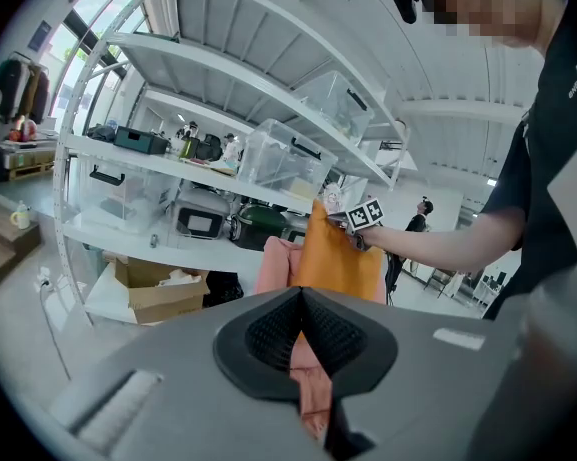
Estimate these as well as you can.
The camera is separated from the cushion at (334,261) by 535 millimeters.
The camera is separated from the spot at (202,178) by 510 millimeters.
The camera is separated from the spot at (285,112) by 661 millimeters.
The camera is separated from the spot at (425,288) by 2971 millimeters.
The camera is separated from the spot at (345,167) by 1264 millimeters.
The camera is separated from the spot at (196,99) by 725 millimeters.
